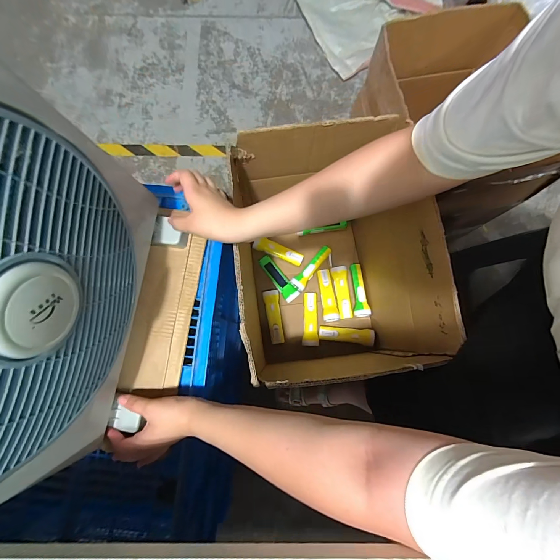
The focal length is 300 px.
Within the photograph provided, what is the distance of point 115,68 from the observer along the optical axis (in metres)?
1.158

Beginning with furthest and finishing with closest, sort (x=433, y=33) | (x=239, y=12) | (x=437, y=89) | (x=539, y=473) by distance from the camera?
(x=239, y=12) → (x=437, y=89) → (x=433, y=33) → (x=539, y=473)

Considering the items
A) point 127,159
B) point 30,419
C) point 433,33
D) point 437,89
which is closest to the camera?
point 30,419

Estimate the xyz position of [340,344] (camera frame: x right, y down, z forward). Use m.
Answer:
(0.188, 0.200, 0.940)

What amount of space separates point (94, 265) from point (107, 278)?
1.16 inches

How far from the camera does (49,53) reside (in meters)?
1.201

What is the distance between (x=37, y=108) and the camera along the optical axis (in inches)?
10.40

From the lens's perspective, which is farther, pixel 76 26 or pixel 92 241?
pixel 76 26

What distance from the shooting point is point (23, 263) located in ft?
0.815

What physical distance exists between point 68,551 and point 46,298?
0.650 feet

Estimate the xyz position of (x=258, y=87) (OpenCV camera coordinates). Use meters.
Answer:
(-0.084, -0.734, 1.154)

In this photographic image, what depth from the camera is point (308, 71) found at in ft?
3.843

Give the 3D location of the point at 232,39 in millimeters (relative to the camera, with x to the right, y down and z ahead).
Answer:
(-185, -947, 1187)

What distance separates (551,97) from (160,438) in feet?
1.706

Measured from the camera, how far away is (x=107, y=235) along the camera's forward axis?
0.349 metres

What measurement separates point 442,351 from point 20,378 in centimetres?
59.5

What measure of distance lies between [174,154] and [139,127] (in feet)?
0.592

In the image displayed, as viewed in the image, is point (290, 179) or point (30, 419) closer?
point (30, 419)

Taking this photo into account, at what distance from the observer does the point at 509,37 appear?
0.739 meters

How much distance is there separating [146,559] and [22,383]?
178 millimetres

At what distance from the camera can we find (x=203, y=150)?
1.101 metres

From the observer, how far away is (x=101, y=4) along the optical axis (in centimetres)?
119.7

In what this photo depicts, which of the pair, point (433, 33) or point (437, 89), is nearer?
point (433, 33)
